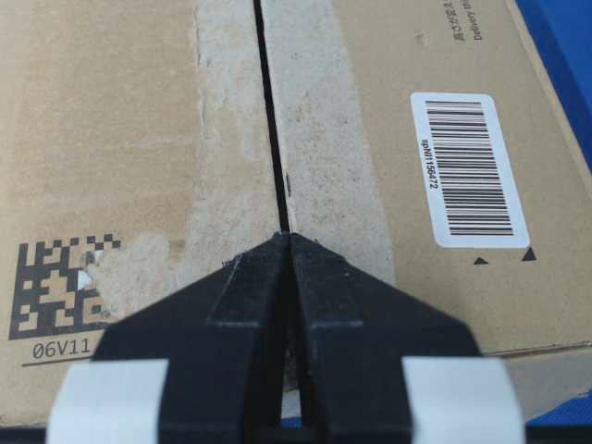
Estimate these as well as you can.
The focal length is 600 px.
In camera coordinates, point (258, 190) has a depth of 0.183 m.
In camera coordinates, point (194, 198) has a depth of 0.183 m.
In camera coordinates, point (82, 61) has a depth of 0.210 m.
